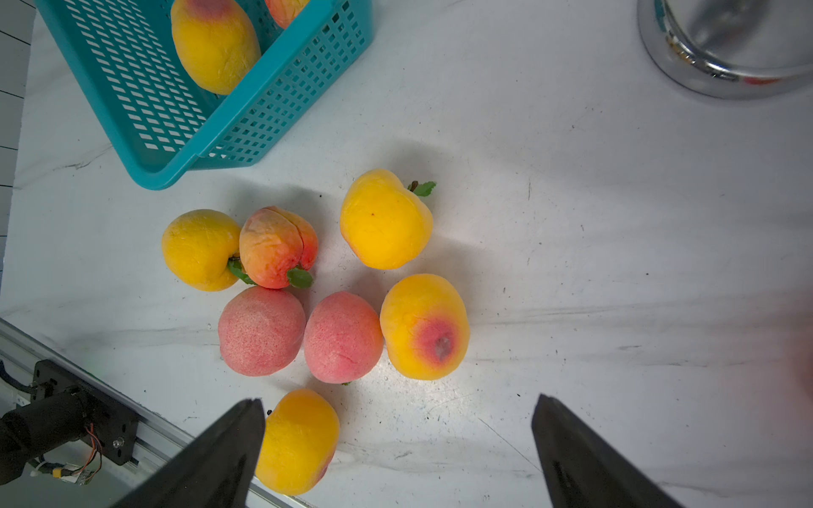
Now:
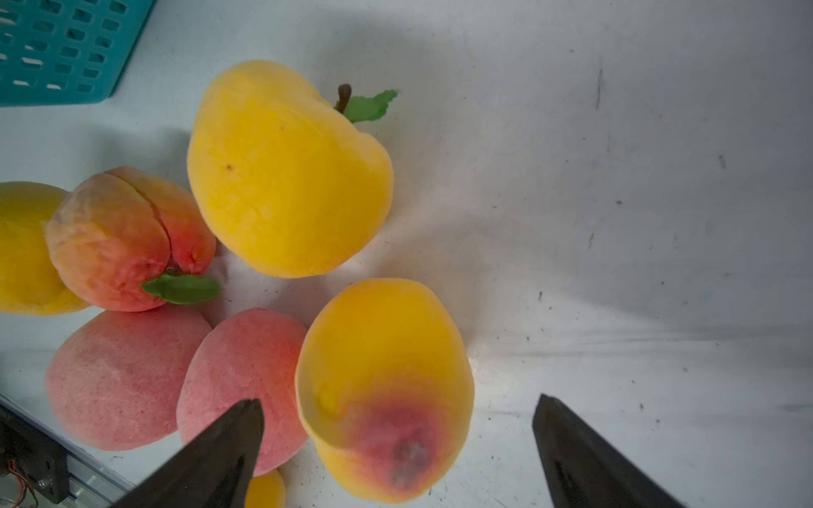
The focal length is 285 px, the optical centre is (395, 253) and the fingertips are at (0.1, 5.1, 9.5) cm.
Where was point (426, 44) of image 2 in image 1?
[449, 161]
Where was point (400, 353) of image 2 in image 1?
[439, 300]
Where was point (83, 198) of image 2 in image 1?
[265, 221]
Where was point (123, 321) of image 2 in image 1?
[265, 293]
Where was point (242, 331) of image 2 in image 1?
[345, 299]
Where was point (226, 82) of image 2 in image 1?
[371, 179]
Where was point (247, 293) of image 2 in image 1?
[329, 286]
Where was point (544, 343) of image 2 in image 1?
[506, 317]
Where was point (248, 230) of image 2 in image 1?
[375, 241]
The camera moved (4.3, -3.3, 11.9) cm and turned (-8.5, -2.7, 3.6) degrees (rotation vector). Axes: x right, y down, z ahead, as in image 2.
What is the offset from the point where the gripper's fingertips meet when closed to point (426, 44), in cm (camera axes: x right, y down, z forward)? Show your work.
Same point in image 1: (449, 161)
Lens distortion: small
Corrected for the turn = (449, 161) rotated by (8.5, 2.7, -3.6) degrees = (459, 106)
Parallax in y = 106 - 44 = 62 px
Pixels from centre = 106 - 253 = -147 px
Depth = (focal length · move down - pixels from centre · move ahead) / parallax = (285 · (-3.3) - (-147) · 11.9) / 62 = (-940.5 - (-1749.3)) / 62 = 808.8 / 62 = 13.0 cm
Right of the camera ≈ 1.4 cm
Down from the camera ≈ -8.9 cm
Offset = (right, down, depth) - fingertips = (1.4, -8.9, 13.0) - (0.1, 5.1, 9.5) = (1.3, -14.0, 3.5) cm
Would closing now pinch that exact spot? no
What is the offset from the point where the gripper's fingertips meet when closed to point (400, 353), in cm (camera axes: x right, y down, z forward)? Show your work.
Same point in image 1: (439, 300)
Lens distortion: small
Corrected for the turn = (439, 300) rotated by (8.5, 2.7, -3.6) degrees = (454, 254)
Parallax in y = 254 - 353 = -99 px
Pixels from centre = 254 - 253 = 1 px
Depth = (focal length · move down - pixels from centre · move ahead) / parallax = (285 · (-3.3) - 1 · 11.9) / (-99) = (-940.5 - 11.9) / (-99) = -952.4 / (-99) = 9.6 cm
Right of the camera ≈ 0.2 cm
Down from the camera ≈ 3.1 cm
Offset = (right, down, depth) - fingertips = (0.2, 3.1, 9.6) - (0.1, 5.1, 9.5) = (0.1, -2.0, 0.1) cm
Would closing now pinch that exact spot? maybe
